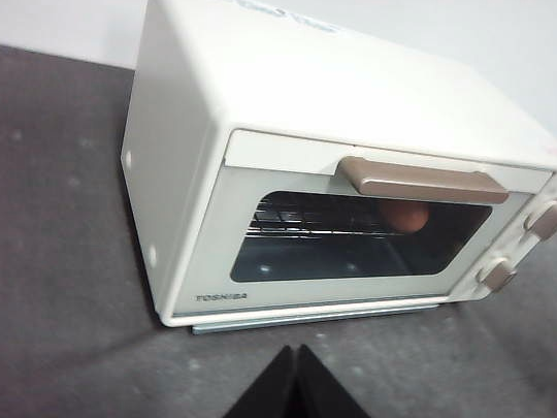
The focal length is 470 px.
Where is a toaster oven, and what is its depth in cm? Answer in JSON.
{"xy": [322, 171], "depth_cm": 28.8}
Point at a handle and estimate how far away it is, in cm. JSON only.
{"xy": [372, 178], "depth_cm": 27.9}
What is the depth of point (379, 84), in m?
0.36
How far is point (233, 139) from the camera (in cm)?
24.7
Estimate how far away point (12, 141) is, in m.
0.47
